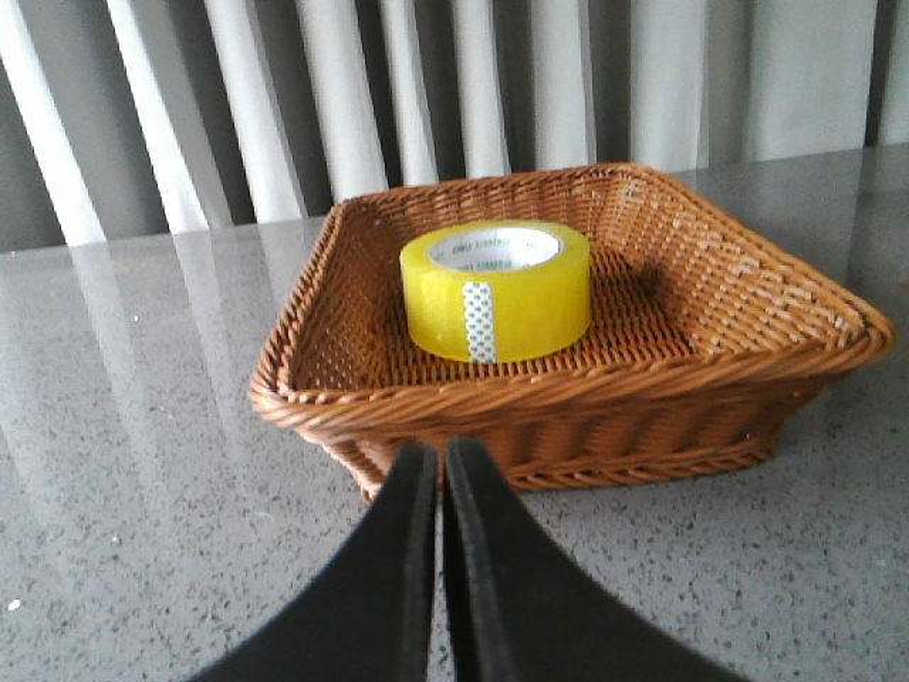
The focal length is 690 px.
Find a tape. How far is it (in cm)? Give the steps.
Location: (496, 289)
Edge pixels: (404, 299), (591, 284)
Size in the image = √((591 − 404)² + (299 − 284)²) = 188 px
Actual size ≈ 10.8 cm
Depth = focal length × actual size / size in the image = 690 × 10.8 / 188 = 39.6 cm
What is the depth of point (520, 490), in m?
0.300
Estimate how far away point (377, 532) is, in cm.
8.3
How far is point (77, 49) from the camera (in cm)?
71.1
